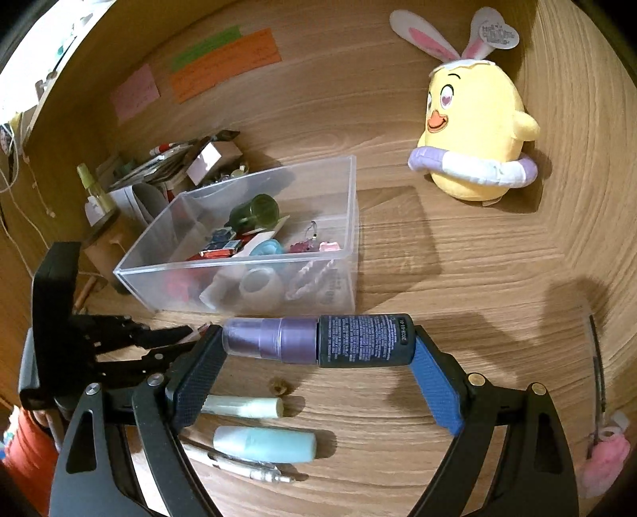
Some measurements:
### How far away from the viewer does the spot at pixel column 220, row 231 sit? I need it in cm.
30.2cm.

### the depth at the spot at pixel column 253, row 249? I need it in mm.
254mm.

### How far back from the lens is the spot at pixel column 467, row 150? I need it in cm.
18.7cm.

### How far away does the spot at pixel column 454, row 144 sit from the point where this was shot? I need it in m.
0.197m.

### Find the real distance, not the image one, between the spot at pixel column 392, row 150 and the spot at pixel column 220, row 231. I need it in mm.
288mm.

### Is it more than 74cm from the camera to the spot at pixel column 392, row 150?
No.

